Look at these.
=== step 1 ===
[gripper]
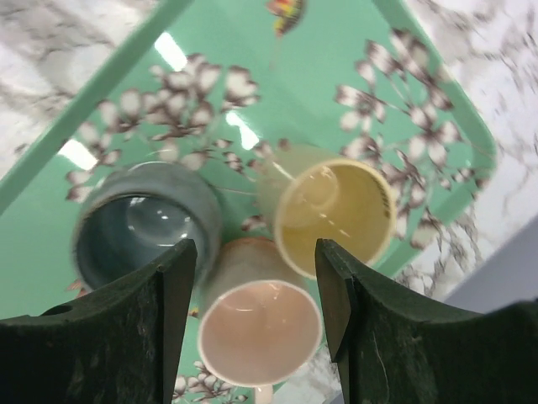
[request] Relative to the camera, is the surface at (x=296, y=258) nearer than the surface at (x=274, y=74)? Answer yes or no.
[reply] Yes
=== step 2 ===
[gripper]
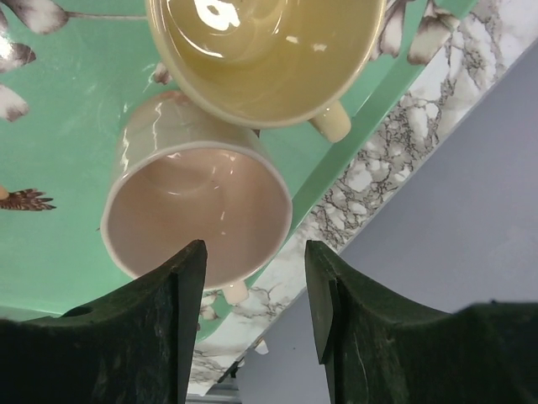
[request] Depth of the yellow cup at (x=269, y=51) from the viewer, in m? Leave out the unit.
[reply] 0.187
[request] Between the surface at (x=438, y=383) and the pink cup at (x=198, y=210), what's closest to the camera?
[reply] surface at (x=438, y=383)
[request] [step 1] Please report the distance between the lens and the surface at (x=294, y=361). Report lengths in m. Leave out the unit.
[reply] 0.247
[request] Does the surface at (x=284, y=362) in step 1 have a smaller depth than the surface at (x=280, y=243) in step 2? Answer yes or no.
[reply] No
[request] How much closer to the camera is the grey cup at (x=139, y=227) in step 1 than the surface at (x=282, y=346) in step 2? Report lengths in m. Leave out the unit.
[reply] 0.121
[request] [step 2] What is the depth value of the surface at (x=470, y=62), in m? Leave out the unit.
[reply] 0.257
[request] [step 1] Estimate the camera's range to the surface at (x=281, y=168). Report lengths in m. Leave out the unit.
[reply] 0.237
